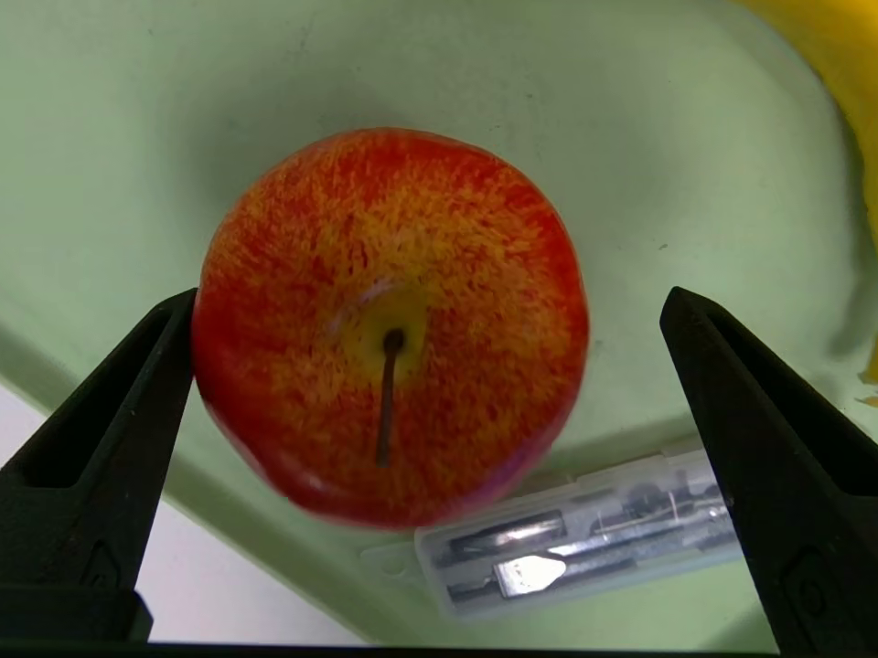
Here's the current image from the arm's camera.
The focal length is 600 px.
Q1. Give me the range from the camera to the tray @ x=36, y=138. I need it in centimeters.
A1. 15.9 cm

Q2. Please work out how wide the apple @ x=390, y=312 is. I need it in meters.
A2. 0.063 m

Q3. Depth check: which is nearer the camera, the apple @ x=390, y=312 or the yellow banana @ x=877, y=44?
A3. the apple

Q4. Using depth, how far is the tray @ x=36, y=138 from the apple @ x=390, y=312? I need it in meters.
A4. 0.127 m

